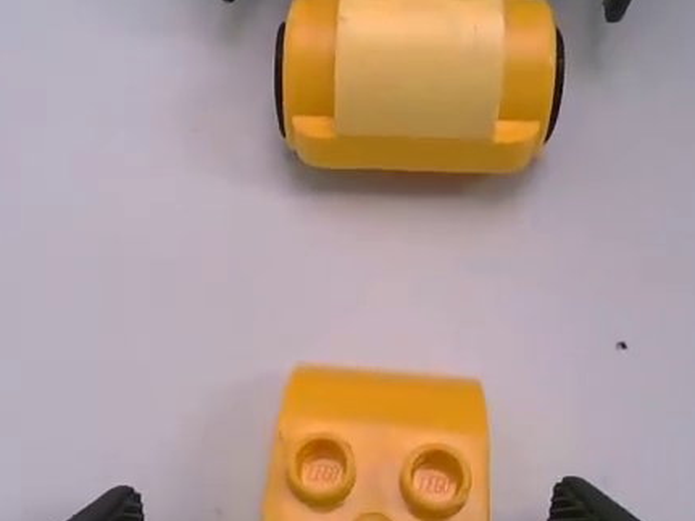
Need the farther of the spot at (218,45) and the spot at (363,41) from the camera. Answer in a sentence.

Between the spot at (363,41) and the spot at (218,45), the one that lies farther from the camera is the spot at (218,45).

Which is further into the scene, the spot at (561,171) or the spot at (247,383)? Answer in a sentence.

Of the two, the spot at (561,171) and the spot at (247,383), the farther is the spot at (561,171).

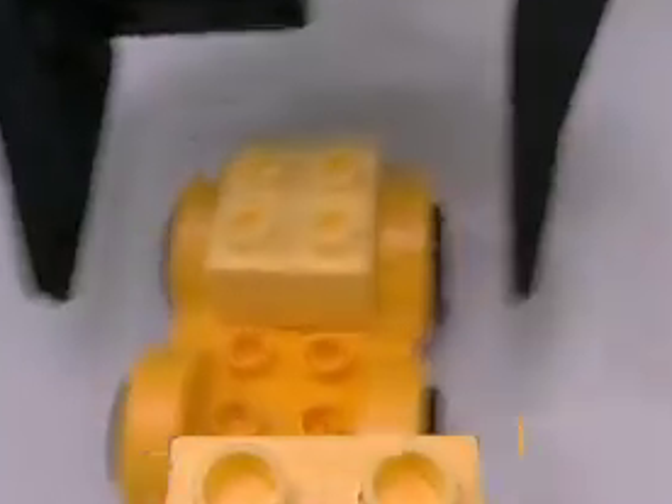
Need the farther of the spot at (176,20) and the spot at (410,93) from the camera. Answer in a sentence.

Between the spot at (410,93) and the spot at (176,20), the one that lies farther from the camera is the spot at (410,93).

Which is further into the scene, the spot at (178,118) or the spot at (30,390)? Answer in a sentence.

Of the two, the spot at (178,118) and the spot at (30,390), the farther is the spot at (178,118).

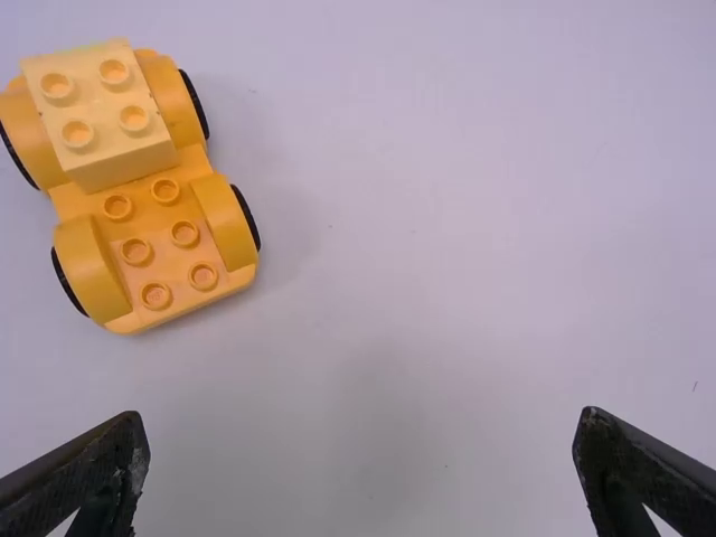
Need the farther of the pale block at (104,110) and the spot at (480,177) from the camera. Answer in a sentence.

Between the spot at (480,177) and the pale block at (104,110), the one that lies farther from the camera is the spot at (480,177).

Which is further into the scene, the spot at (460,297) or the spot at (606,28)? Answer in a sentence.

Of the two, the spot at (460,297) and the spot at (606,28), the farther is the spot at (606,28).

